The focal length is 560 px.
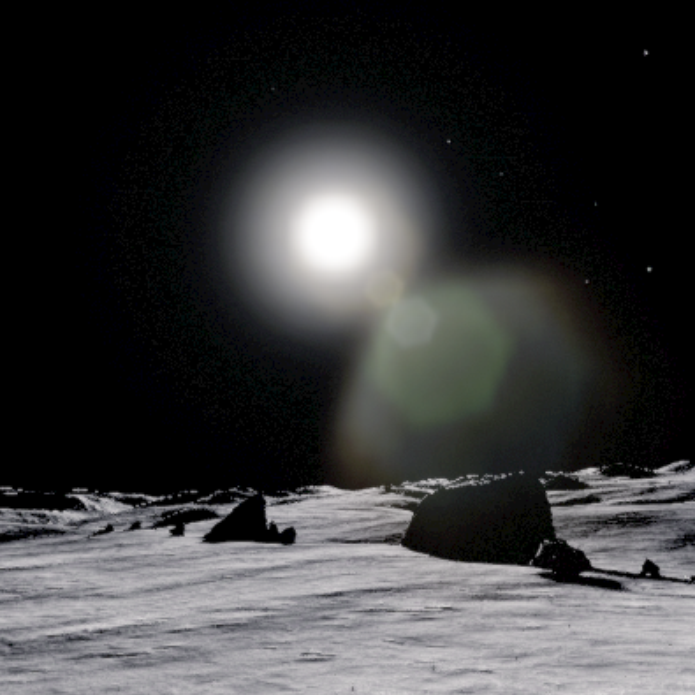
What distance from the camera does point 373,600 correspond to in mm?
19981

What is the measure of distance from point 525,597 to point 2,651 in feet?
50.8

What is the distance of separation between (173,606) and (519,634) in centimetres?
1525

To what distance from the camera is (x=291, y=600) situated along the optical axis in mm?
21737

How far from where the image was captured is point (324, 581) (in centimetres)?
2672

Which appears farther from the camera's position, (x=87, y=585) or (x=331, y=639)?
(x=87, y=585)

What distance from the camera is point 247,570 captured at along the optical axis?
3448 centimetres

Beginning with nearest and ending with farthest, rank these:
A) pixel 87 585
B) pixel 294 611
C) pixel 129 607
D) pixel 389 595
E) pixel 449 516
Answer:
pixel 294 611 < pixel 389 595 < pixel 129 607 < pixel 87 585 < pixel 449 516

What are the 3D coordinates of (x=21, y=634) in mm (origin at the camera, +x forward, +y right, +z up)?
(20412, -10513, -9428)

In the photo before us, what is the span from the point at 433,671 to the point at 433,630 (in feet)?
12.5

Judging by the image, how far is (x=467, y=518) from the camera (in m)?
43.7

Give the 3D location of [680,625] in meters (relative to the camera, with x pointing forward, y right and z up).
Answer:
(13.63, 8.22, -6.83)

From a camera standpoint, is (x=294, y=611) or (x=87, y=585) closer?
(x=294, y=611)

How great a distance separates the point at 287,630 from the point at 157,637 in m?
3.84

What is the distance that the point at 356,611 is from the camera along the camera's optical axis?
710 inches

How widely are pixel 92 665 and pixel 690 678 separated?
12472 mm

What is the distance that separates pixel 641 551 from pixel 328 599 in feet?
193

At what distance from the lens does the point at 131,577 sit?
3685 centimetres

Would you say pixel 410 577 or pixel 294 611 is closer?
pixel 294 611

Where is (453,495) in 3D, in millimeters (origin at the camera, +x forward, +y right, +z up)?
(47863, 9248, -12540)

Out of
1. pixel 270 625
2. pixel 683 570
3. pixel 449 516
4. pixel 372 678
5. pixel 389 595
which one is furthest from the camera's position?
pixel 683 570

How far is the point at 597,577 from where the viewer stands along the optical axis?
940 inches

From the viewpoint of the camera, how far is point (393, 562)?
33013 mm
